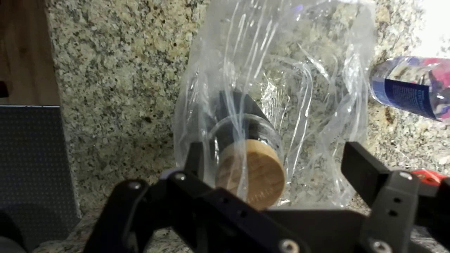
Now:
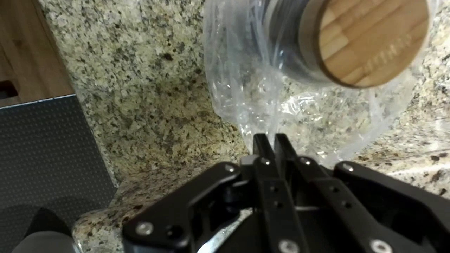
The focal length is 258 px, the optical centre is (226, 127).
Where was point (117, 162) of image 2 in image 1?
[85, 197]
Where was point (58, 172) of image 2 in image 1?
[26, 178]
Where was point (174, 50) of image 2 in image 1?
[154, 116]
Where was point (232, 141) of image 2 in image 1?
hidden
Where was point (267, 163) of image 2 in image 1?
on the gripper
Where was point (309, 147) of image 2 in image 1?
hidden
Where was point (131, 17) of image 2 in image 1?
[125, 85]
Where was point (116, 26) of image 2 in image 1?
[111, 89]
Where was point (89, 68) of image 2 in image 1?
[80, 116]
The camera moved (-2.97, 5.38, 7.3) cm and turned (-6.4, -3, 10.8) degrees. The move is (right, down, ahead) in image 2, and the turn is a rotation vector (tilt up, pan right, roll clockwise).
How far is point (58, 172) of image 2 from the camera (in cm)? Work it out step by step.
In image 1: (26, 178)
Lens distortion: small
Corrected for the turn = (26, 178) rotated by (6.4, 3, -10.8) degrees = (60, 180)
Parallax in y = 180 − 172 = 8 px, too small to triangulate
Depth ≈ 134.2 cm
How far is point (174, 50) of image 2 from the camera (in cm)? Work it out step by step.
In image 1: (154, 116)
Lens distortion: small
Corrected for the turn = (154, 116) rotated by (6.4, 3, -10.8) degrees = (164, 100)
Parallax in y = 100 − 50 = 50 px
Pixels from centre = 100 − 127 = -27 px
Depth = (focal length × move down − pixels from centre × move ahead) / parallax = (258 × 5.38 − (-27) × 7.3) / 50 = (1388.04 − (-197.1)) / 50 = 1585.14 / 50 = 31.7 cm
